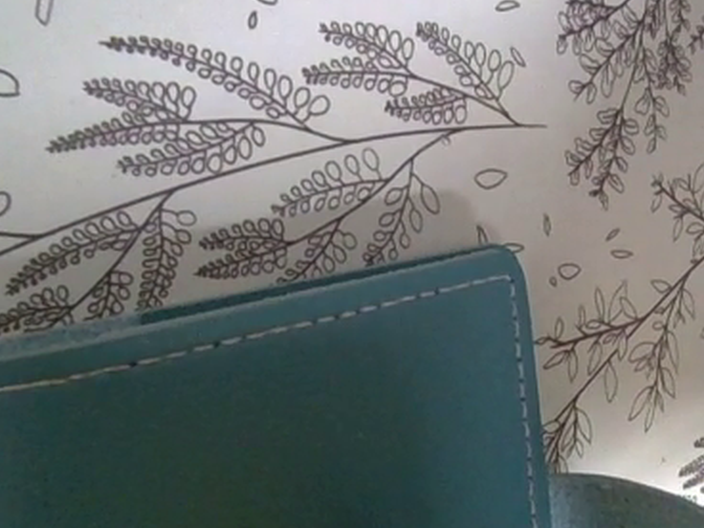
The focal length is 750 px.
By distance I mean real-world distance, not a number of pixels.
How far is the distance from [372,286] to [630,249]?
0.223ft

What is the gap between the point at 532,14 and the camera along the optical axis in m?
0.122

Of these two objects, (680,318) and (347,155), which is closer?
(347,155)

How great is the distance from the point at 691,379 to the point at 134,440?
117 mm

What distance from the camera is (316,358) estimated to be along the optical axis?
86mm

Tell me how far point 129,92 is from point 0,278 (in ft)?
0.085

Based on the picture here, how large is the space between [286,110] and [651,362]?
0.286 feet

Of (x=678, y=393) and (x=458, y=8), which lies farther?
(x=678, y=393)

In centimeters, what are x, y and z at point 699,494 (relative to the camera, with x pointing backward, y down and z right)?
(-15.1, 4.9, 7.3)

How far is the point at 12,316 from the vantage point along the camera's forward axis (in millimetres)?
85

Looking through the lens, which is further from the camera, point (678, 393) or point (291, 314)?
point (678, 393)

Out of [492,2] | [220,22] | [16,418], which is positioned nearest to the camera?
[16,418]

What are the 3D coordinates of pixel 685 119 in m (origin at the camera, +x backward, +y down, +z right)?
(-0.143, -0.028, 0.065)

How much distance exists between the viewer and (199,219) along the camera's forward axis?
9.5 centimetres

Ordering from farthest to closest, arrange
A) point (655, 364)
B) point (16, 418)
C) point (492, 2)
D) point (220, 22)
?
point (655, 364) → point (492, 2) → point (220, 22) → point (16, 418)

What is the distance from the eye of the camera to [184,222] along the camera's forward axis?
3.71 inches

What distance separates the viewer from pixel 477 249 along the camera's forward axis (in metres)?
0.111

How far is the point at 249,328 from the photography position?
0.268 feet

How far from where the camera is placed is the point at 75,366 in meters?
0.073

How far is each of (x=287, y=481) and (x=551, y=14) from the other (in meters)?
0.087

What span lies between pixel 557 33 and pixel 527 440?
0.068 metres

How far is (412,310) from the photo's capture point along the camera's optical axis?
93 mm

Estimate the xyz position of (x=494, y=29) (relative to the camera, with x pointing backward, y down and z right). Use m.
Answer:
(-0.118, -0.037, 0.023)
